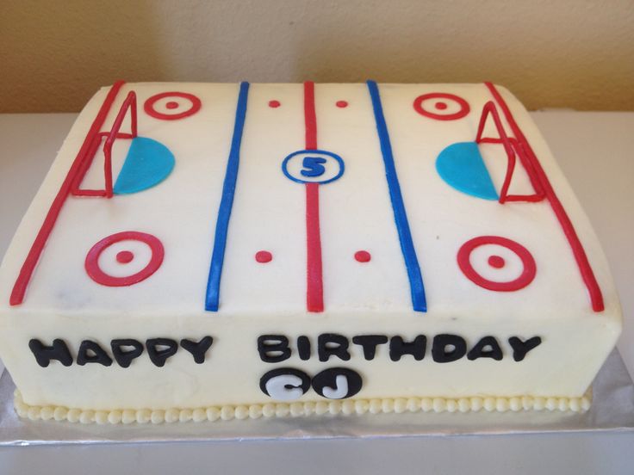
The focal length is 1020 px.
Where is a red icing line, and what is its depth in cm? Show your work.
Position in the image: (313, 212)
Endpoints: (309, 81), (314, 310)
Apparent size = sqrt((314 - 309)**2 + (310 - 81)**2) = 229 px
Actual size ~ 14.4 cm
Distance from the camera = focal length * actual size / apparent size = 1020 * 14.4 / 229 = 64.1 cm
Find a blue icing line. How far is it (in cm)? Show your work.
Position in the image: (398, 205)
Endpoints: (370, 81), (422, 310)
Apparent size = sqrt((422 - 370)**2 + (310 - 81)**2) = 235 px
Actual size ~ 15.0 cm
Distance from the camera = focal length * actual size / apparent size = 1020 * 15.0 / 235 = 65.1 cm
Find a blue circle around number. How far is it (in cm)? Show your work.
Position in the image: (314, 168)
Endpoints: (282, 167), (344, 166)
Apparent size = sqrt((344 - 282)**2 + (167 - 166)**2) = 62 px
Actual size ~ 4.3 cm
Distance from the camera = focal length * actual size / apparent size = 1020 * 4.3 / 62 = 70.7 cm
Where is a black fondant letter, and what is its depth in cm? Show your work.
Position in the image: (486, 352)
Endpoints: (467, 354), (500, 348)
Apparent size = sqrt((500 - 467)**2 + (354 - 348)**2) = 34 px
Actual size ~ 2.1 cm
Distance from the camera = focal length * actual size / apparent size = 1020 * 2.1 / 34 = 63.0 cm
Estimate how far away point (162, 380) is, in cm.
64.5
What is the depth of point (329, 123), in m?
0.75
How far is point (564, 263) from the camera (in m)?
0.64
